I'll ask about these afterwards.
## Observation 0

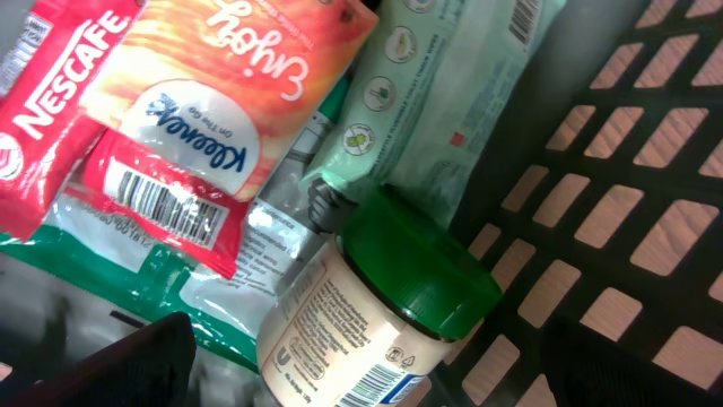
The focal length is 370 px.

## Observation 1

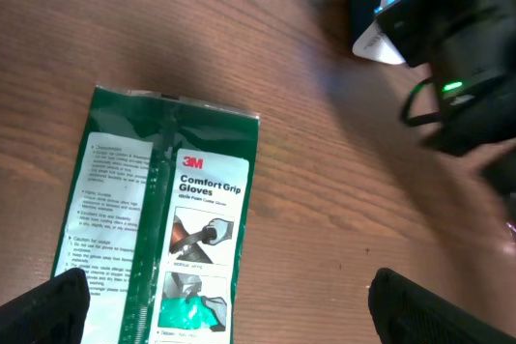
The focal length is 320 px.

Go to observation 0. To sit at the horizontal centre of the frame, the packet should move right.
